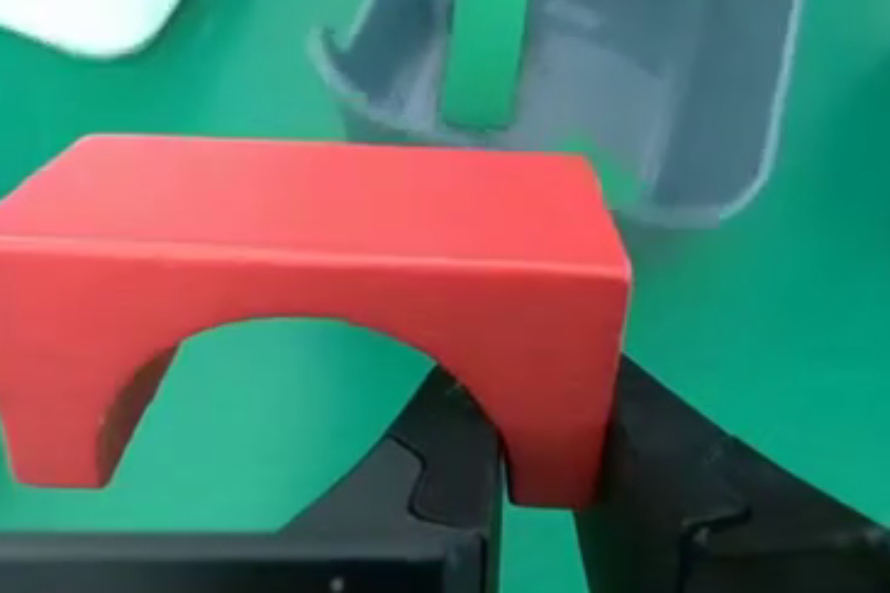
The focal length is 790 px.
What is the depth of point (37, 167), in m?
0.289
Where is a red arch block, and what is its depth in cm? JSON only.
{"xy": [167, 237], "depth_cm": 6.9}
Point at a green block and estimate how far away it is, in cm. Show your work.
Location: (481, 71)
Edge pixels: (447, 48), (520, 58)
Span in the image = √((520 − 447)² + (58 − 48)²) = 74 px
True span ≈ 2.9 cm
Depth = focal length × true span / span in the image = 790 × 2.9 / 74 = 31.0 cm
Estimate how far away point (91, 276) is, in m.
0.069
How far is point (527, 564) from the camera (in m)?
0.251
